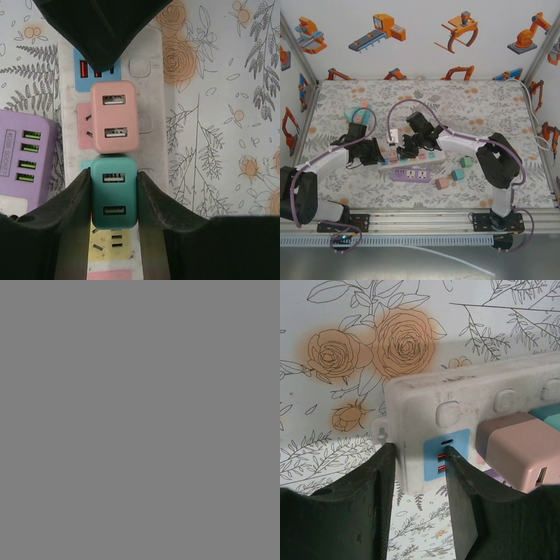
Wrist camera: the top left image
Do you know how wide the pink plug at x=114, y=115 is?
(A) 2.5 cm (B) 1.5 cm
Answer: (A)
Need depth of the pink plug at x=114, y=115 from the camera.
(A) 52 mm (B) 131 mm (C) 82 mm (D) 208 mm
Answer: (B)
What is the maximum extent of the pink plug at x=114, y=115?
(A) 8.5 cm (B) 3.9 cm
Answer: (B)
